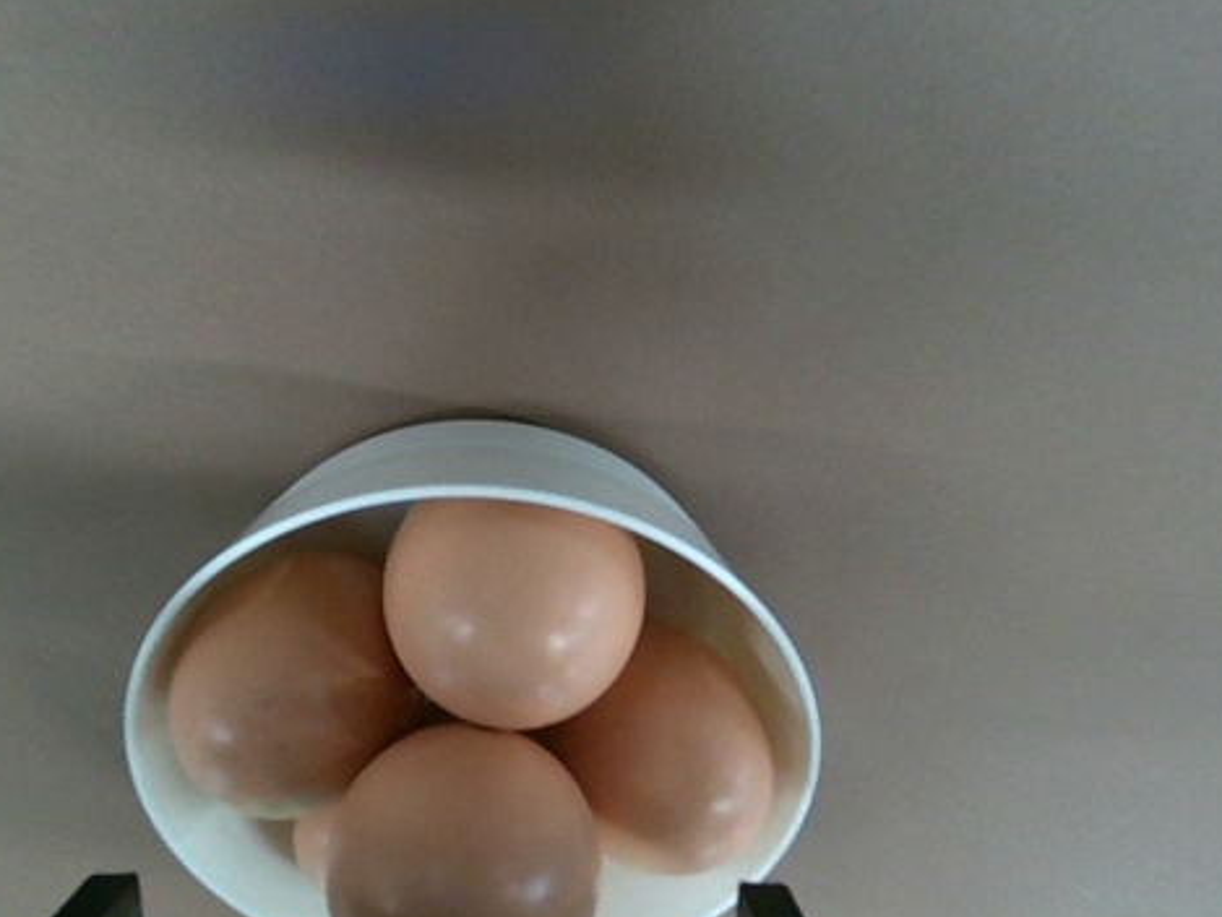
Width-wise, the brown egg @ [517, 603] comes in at 4.0 centimeters.
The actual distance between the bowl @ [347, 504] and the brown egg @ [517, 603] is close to 2.9 centimeters.
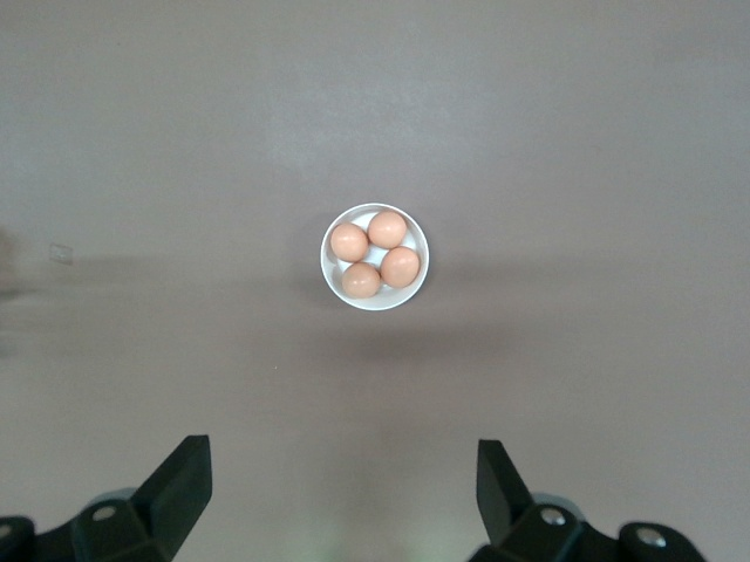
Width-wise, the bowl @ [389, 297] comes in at 12.0 centimeters.
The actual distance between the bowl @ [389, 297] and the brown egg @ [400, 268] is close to 4.1 centimeters.
